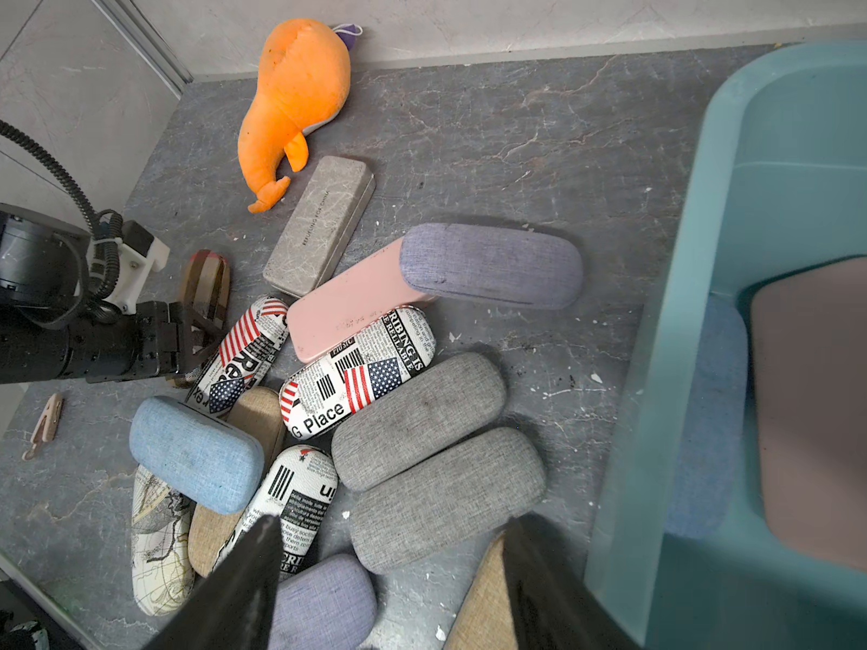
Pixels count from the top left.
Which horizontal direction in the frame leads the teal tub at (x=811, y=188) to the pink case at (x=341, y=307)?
left
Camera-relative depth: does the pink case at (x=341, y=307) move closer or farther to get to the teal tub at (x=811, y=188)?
closer
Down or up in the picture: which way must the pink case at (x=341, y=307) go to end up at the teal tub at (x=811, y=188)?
up
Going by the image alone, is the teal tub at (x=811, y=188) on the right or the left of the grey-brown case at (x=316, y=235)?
right
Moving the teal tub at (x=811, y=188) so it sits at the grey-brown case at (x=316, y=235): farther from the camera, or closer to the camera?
farther
